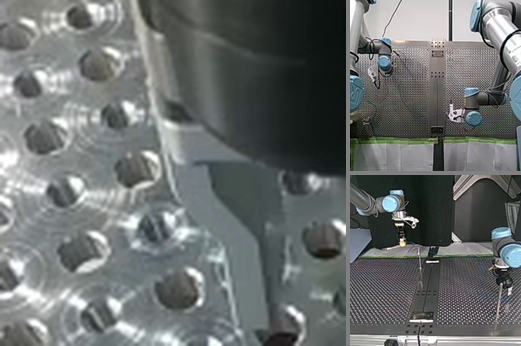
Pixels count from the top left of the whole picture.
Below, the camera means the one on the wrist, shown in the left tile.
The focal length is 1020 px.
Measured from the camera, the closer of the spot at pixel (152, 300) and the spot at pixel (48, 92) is the spot at pixel (152, 300).
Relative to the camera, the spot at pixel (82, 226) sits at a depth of 200 millimeters.
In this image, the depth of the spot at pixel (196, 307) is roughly 187 millimeters.
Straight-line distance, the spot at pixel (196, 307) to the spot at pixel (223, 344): 9 millimeters.
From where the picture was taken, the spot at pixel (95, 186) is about 205 millimeters away.
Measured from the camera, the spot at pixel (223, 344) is 181 millimeters away.
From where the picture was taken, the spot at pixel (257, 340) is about 181 millimeters away.
